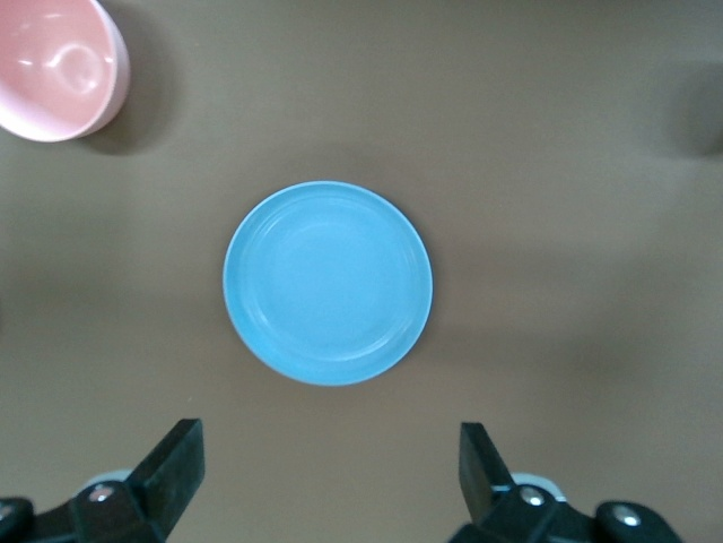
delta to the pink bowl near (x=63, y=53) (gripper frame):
left by 261 millimeters, then up by 231 millimeters, then forward by 262 millimeters
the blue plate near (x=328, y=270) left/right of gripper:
left
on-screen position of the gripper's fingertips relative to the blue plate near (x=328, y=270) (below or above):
below
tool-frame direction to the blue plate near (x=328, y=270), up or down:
up
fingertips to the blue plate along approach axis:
274 millimeters
